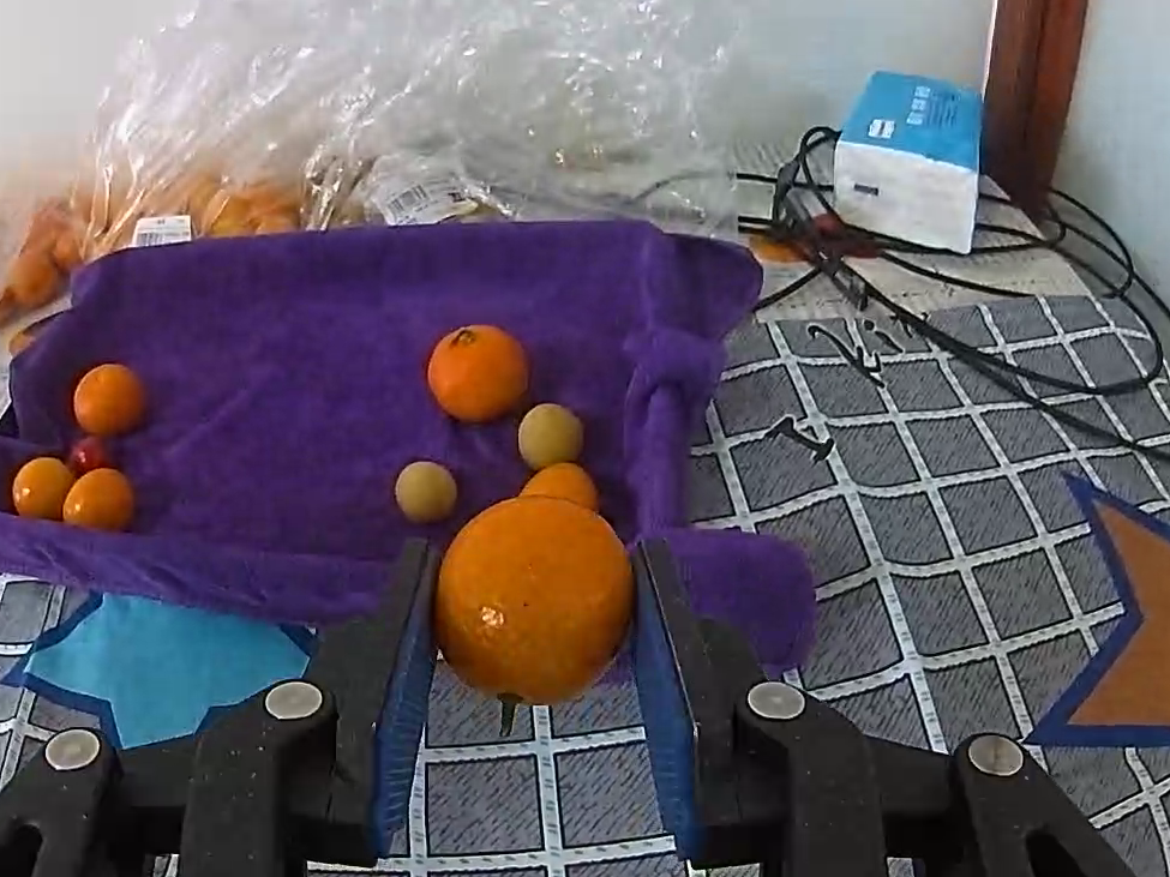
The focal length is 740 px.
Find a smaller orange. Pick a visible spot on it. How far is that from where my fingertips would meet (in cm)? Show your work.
Where the fingertips would meet: pixel (539, 577), depth ~ 12.9 cm
Smaller orange: pixel (475, 371), depth ~ 30.4 cm
Ahead = object depth - fingertip depth = 30.4 - 12.9 = 17.5 cm
Right of the fingertips ~ -2.5 cm
Down from the fingertips ~ -3.8 cm
Straight-line distance = sqrt(ahead**2 + right**2 + down**2) = sqrt(17.5**2 + (-2.5)**2 + (-3.8)**2) = 18.1 cm
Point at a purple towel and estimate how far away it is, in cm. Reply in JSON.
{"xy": [276, 354], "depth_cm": 36.8}
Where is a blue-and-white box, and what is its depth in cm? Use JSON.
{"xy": [910, 138], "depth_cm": 37.1}
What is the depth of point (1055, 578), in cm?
22.8
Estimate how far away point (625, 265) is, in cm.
35.7
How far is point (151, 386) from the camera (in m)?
0.359
